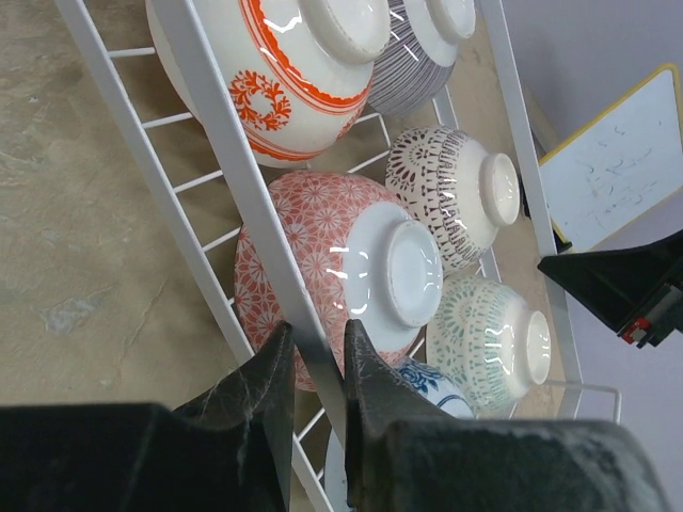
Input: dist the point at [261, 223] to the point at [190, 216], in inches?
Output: 4.5 in
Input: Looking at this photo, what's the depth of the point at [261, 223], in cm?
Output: 12.1 cm
